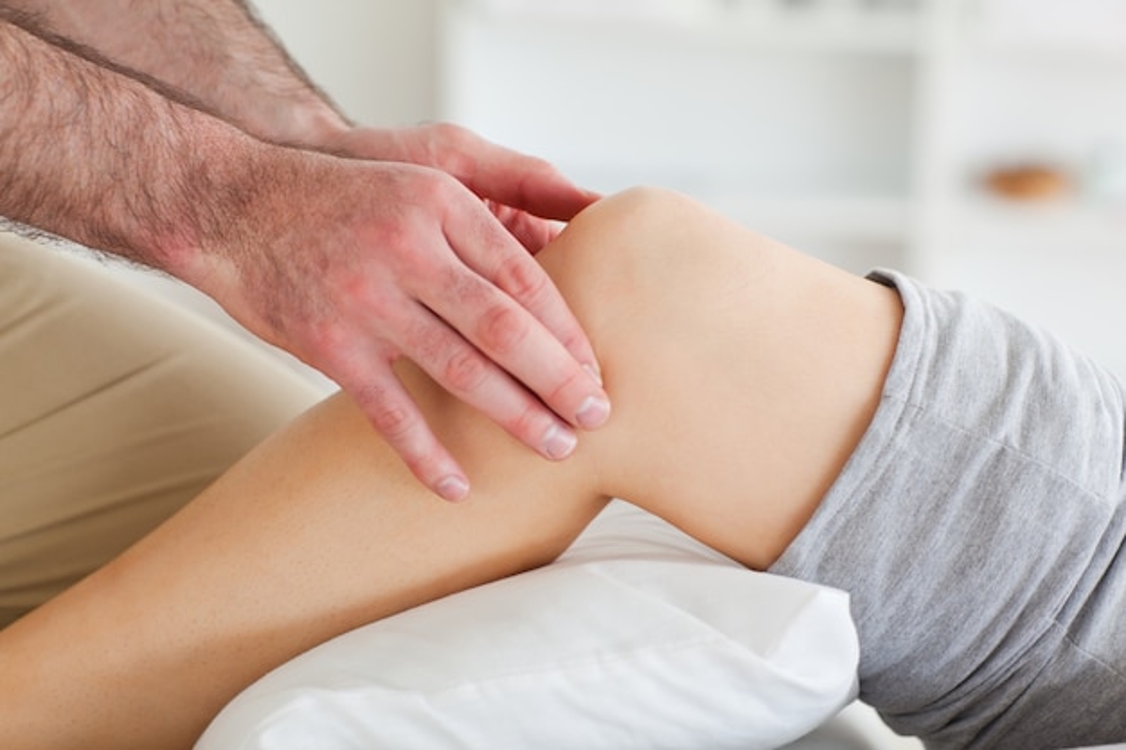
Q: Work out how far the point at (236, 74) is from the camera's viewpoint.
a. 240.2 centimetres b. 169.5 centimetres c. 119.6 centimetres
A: a. 240.2 centimetres
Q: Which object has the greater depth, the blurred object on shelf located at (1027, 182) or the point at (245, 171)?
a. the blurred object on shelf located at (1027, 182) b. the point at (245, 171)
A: a. the blurred object on shelf located at (1027, 182)
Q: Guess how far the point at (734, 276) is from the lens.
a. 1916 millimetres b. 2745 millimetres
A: a. 1916 millimetres
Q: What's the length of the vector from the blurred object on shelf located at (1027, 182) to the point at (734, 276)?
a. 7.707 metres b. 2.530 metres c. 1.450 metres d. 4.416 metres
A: b. 2.530 metres
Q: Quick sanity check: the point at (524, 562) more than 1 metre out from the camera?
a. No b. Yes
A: b. Yes
